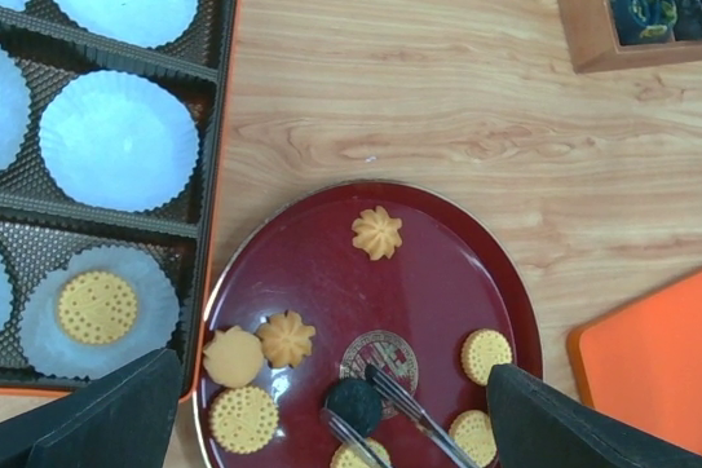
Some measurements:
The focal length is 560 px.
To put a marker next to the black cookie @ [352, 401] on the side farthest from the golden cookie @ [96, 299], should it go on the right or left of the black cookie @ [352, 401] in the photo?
right
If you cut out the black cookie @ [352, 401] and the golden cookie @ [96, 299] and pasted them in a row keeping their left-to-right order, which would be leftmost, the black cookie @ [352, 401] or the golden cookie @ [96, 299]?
the golden cookie
